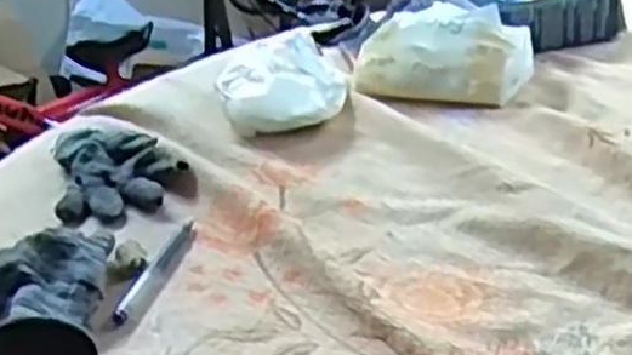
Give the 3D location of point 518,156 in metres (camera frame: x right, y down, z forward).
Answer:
(0.156, -0.016, 0.748)

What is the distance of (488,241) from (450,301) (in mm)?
75

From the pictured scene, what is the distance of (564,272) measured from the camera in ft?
1.916

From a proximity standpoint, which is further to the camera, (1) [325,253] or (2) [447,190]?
(2) [447,190]

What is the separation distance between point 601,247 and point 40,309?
327mm

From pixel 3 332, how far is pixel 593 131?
0.455 metres

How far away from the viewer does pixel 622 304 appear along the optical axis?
1.807ft

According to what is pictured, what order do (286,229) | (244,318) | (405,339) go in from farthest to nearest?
(286,229), (244,318), (405,339)

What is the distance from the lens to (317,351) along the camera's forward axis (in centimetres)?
53.8

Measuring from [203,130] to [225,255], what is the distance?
222mm

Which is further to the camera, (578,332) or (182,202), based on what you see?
(182,202)

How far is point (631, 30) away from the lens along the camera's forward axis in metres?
0.978

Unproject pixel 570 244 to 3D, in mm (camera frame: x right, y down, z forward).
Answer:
(155, 41, 588)

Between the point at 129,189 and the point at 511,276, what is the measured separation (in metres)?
0.301

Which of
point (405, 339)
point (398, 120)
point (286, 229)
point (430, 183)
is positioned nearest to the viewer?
point (405, 339)

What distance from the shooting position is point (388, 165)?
0.752 metres

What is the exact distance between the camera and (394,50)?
0.883 m

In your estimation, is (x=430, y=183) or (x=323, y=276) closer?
(x=323, y=276)

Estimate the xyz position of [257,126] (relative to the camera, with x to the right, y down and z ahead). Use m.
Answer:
(-0.049, -0.043, 0.822)

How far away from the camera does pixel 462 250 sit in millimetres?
626

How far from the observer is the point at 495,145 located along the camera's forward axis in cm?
77.2

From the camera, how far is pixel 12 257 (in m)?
0.584

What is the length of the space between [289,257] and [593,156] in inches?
9.83
